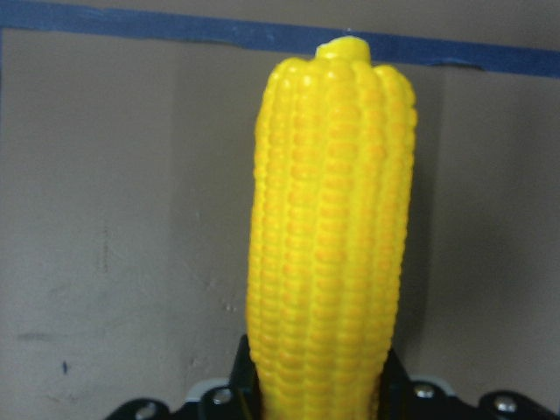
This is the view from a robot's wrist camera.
<question>Can you estimate how far the spot at pixel (546, 248) is from the spot at pixel (310, 176) (inches)? No need to be exact. Return JSON.</question>
<answer>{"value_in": 4}</answer>
<question>Can you estimate how far the spot at pixel (383, 319) is from the spot at pixel (360, 69) (inches)? No need to be exact. Return JSON.</question>
<answer>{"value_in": 3}</answer>
<question>Can you estimate how far the spot at pixel (422, 168) is from the spot at pixel (512, 262) (inches)? No need to be exact. Return JSON.</question>
<answer>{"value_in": 2}</answer>
